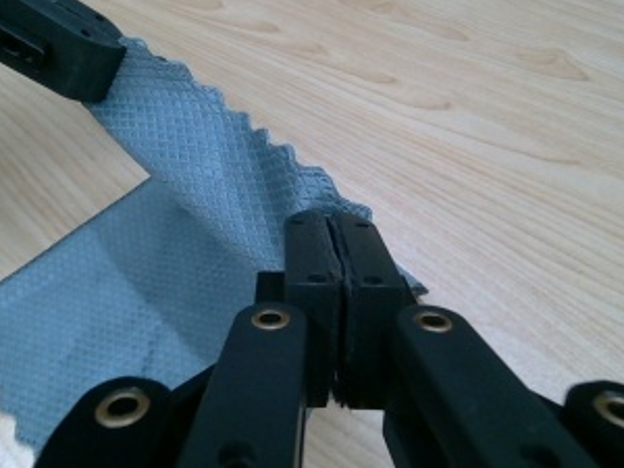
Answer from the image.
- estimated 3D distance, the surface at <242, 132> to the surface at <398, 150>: 11.1 centimeters
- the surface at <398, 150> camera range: 21.8 centimeters
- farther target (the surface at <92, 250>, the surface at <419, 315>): The surface at <92, 250>
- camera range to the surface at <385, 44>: 26.6 centimeters
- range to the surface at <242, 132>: 12.6 centimeters
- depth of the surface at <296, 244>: 8.6 centimeters
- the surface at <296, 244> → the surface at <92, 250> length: 13.6 centimeters
